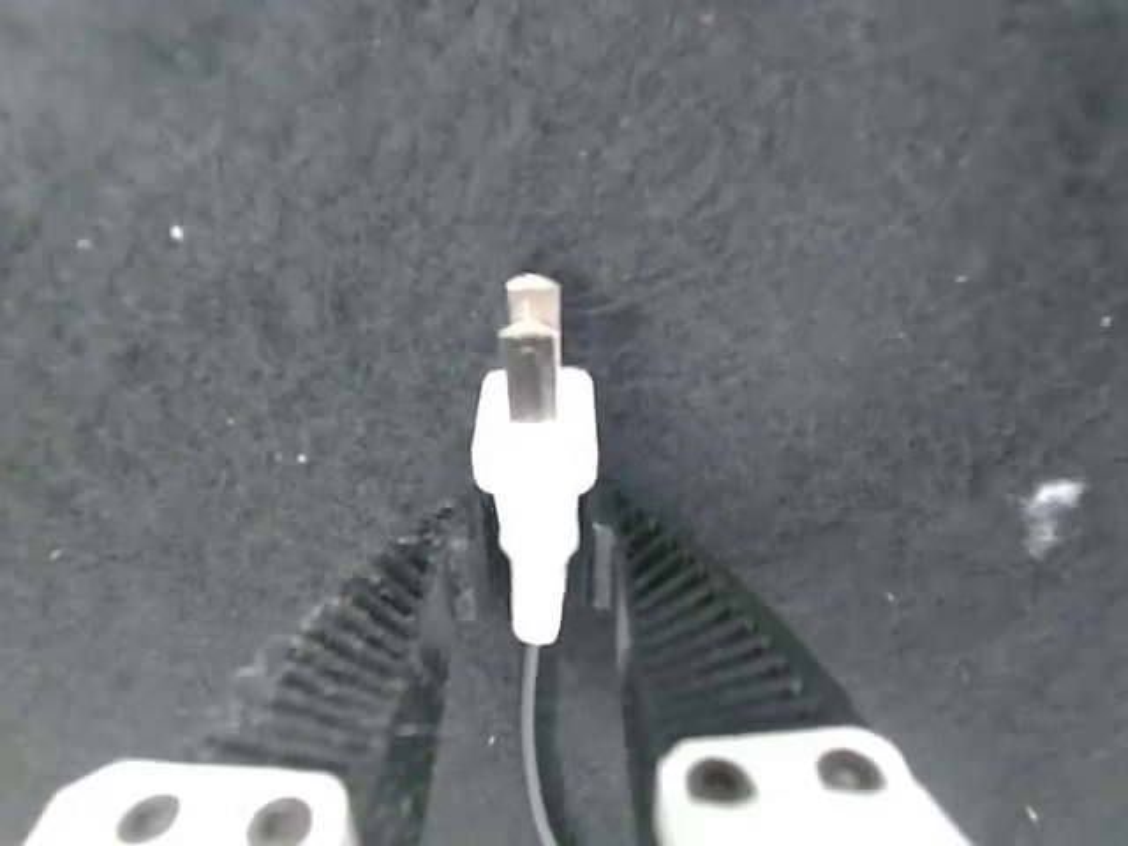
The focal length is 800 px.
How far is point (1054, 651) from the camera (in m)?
0.128
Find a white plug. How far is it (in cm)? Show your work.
Location: (534, 450)
Opposite edges: (473, 460), (596, 460)
Size in the image = 596 - 473 = 123 px
Actual size ~ 1.6 cm
Depth = focal length * actual size / size in the image = 800 * 1.6 / 123 = 10.4 cm
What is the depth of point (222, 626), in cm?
12.4
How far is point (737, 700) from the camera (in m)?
0.086
